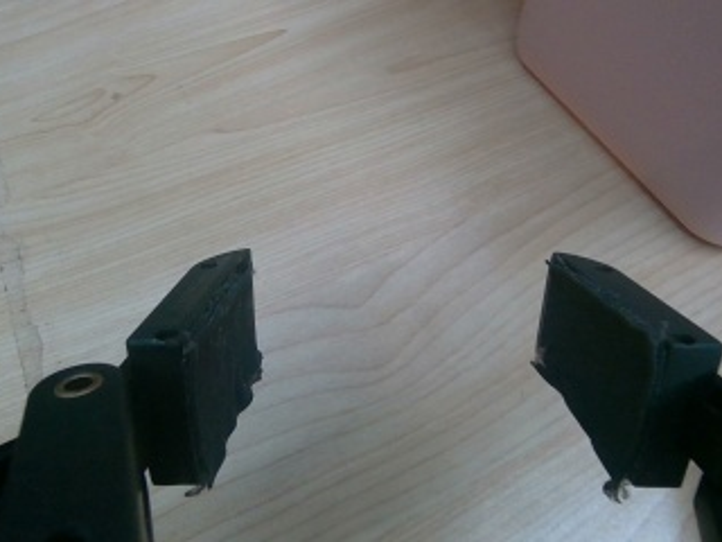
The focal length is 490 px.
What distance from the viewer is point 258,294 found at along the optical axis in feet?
0.629

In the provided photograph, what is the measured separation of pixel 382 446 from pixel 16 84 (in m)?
0.254

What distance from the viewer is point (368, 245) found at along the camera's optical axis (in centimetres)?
20.1

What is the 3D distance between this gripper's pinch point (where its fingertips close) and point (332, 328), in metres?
0.075

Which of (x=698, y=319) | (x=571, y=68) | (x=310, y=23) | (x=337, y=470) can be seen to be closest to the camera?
(x=337, y=470)

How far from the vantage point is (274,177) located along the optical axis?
0.218 m

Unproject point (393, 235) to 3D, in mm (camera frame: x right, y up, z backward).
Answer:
(13, 14, -203)

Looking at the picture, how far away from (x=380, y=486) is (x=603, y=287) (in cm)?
10.7

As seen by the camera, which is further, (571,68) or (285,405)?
(571,68)

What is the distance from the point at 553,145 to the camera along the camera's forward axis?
22.3 centimetres

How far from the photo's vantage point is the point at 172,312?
76mm

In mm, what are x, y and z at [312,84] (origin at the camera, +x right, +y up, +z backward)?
(-24, 93, -244)

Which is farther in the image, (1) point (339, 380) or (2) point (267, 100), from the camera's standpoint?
(2) point (267, 100)

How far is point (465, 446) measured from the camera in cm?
16.5

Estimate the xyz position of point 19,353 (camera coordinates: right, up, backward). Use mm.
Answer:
(-129, -31, -182)

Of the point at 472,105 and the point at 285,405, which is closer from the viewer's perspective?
the point at 285,405

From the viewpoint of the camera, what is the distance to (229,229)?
8.11 inches

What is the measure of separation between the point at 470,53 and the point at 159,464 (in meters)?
0.244

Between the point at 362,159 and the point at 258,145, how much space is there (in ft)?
0.160

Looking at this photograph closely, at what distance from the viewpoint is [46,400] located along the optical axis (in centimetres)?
6.3

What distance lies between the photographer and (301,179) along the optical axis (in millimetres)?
217

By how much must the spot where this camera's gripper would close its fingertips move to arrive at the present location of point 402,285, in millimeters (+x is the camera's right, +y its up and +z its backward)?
(8, 2, -79)

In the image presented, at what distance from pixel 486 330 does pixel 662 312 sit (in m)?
0.107

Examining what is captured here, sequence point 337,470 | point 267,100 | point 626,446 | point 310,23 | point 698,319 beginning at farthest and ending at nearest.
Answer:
point 310,23 > point 267,100 > point 698,319 > point 337,470 > point 626,446

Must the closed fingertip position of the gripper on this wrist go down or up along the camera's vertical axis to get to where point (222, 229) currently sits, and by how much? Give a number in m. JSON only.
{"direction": "up", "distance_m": 0.025}

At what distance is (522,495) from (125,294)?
0.163 metres

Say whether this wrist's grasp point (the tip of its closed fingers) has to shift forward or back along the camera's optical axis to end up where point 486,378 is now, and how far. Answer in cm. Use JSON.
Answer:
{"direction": "forward", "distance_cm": 6.2}
